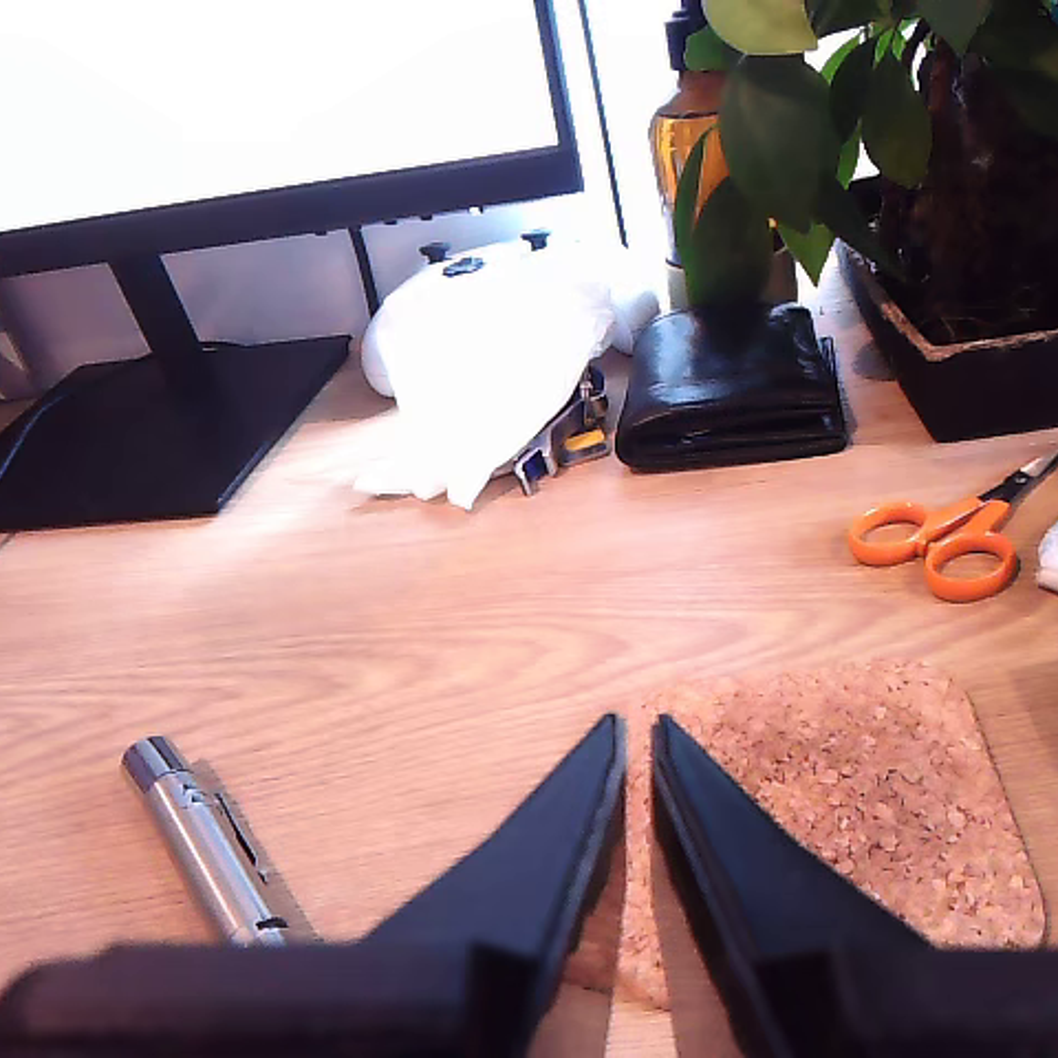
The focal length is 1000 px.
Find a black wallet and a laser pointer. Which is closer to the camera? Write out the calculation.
Black wallet: pixel (735, 386), depth ≈ 42.9 cm
Laser pointer: pixel (210, 843), depth ≈ 27.3 cm
Compare the depths: 27.3 < 42.9
Answer: laser pointer
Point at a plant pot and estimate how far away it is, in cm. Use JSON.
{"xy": [1054, 340], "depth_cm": 38.9}
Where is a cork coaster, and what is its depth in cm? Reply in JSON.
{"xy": [849, 805], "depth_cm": 26.6}
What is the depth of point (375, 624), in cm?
36.8
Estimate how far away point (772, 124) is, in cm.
40.0
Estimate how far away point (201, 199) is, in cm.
41.4
